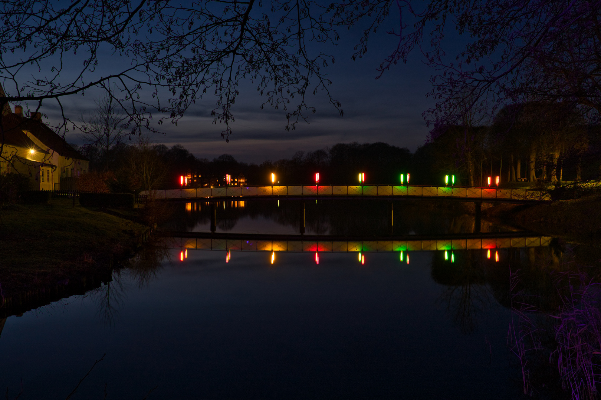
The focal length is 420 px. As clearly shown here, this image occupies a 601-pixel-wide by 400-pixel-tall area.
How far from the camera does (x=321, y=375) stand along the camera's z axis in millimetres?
7684

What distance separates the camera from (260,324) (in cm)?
1062

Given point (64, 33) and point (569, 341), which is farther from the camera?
point (569, 341)

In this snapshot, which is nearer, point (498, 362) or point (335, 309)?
point (498, 362)

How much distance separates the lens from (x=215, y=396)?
22.6ft

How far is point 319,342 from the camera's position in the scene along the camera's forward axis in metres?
9.28

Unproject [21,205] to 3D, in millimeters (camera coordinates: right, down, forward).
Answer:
(-13656, 245, 20609)

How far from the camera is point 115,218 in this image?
22.2 metres

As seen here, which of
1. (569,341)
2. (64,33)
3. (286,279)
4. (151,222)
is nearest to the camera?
(64,33)

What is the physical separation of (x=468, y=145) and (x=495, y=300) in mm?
7924

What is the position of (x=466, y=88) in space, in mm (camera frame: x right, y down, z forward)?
(2266, -1521, 5742)

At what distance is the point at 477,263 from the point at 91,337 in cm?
1590

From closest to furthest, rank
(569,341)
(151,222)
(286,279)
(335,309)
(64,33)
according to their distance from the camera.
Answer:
(64,33)
(569,341)
(335,309)
(286,279)
(151,222)

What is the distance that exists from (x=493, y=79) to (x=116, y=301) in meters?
11.3

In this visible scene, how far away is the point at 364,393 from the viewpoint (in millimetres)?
7074

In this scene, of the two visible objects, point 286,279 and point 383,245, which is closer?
point 286,279

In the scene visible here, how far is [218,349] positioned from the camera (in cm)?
889

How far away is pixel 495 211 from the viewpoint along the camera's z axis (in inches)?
1473

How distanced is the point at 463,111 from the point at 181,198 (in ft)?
87.3

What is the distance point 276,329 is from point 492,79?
736cm

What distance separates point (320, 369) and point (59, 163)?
1581 inches

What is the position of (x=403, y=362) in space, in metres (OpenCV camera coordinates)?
(2.02, 3.20, 8.30)

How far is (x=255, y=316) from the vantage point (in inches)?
446
